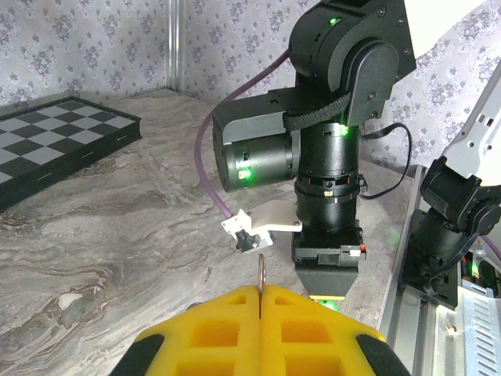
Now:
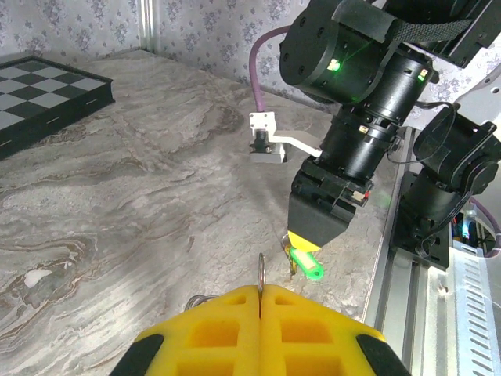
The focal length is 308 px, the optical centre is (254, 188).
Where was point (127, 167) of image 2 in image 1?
[151, 199]
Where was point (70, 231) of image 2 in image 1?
[100, 258]
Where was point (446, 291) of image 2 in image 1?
[455, 330]
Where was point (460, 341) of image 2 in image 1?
out of view
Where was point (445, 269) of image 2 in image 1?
[453, 308]
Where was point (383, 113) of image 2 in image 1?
moved
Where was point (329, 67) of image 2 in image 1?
moved
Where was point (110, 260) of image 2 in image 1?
[135, 287]
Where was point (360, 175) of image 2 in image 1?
moved
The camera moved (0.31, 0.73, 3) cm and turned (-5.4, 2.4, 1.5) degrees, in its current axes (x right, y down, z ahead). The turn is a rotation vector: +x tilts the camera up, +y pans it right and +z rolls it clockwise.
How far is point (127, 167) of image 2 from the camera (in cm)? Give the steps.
Match in image 1: (151, 199)
Lens distortion: small
Without the rotation = (151, 199) rotated by (5.4, -2.4, -1.5) degrees = (136, 173)
Parallax in x = 136 - 127 = 9 px, too small to triangulate
Estimated depth ~ 43.1 cm
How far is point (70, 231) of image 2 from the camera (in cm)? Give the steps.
Match in image 1: (100, 258)
Lens distortion: small
Without the rotation = (100, 258) rotated by (5.4, -2.4, -1.5) degrees = (88, 233)
Parallax in x = 88 - 70 = 18 px
Pixels from centre = 88 - 254 = -166 px
Depth = (focal length * move right - pixels from centre * move ahead) / parallax = (308 * 0.31 - (-166) * 3) / 18 = (95.48 - (-498)) / 18 = 593.48 / 18 = 33.0 cm
